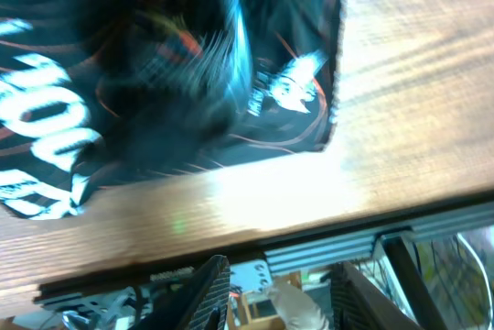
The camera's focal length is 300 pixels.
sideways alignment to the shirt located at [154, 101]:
left: 8 cm
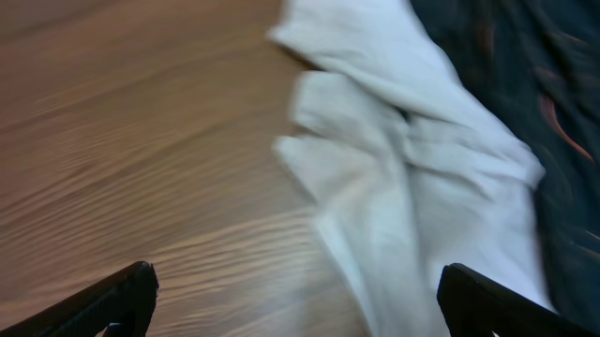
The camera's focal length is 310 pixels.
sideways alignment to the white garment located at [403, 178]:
right: 9 cm
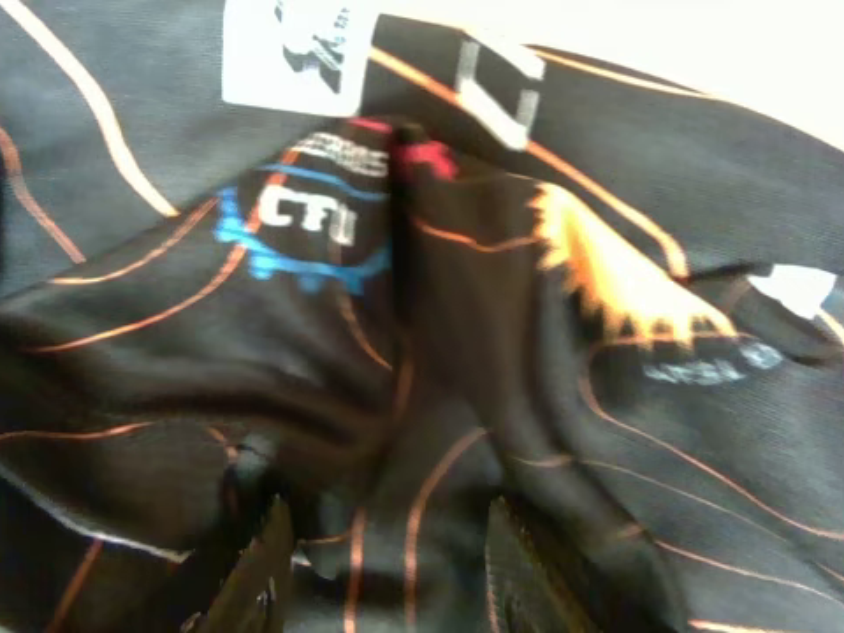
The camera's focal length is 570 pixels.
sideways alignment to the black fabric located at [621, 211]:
right: 4 cm
